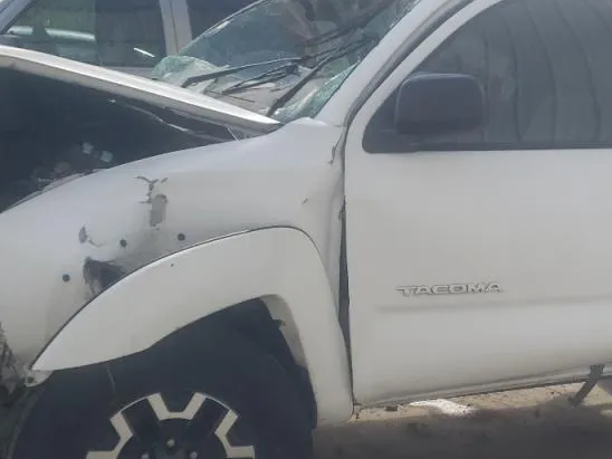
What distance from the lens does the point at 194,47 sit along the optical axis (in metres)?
5.45

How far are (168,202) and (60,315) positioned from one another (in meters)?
0.46

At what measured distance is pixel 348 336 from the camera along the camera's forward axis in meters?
4.04

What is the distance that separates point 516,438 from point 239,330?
7.13 feet

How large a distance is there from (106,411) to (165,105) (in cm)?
96

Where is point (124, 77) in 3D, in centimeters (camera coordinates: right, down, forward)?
(-58, -49, 411)

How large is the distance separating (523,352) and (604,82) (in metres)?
1.06

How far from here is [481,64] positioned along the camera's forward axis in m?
4.31

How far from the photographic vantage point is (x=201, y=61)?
205 inches

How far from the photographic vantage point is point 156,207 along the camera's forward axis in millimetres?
3802

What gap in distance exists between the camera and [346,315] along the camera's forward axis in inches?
159

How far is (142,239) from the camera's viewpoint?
3.78m

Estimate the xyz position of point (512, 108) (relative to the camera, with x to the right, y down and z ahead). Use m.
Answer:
(0.72, -0.42, 4.33)

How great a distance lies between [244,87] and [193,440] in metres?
1.43

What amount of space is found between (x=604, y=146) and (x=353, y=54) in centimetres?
95

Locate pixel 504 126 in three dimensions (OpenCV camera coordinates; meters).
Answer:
(0.69, -0.36, 4.31)

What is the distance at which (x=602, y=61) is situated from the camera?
4.50 meters

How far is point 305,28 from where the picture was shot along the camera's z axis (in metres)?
4.91
